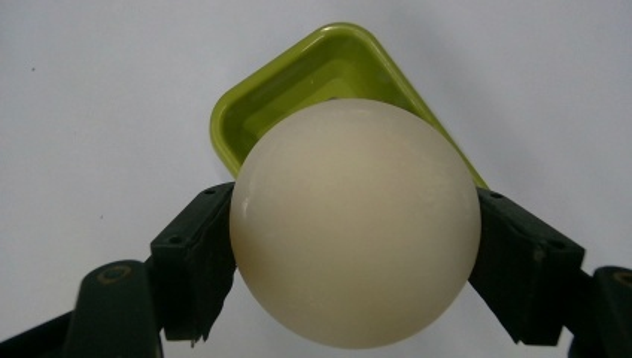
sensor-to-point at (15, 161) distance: 0.187 m
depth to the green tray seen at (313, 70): 0.169 m
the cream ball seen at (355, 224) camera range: 0.076 m
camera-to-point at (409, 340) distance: 0.178 m
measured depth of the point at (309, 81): 0.172 m
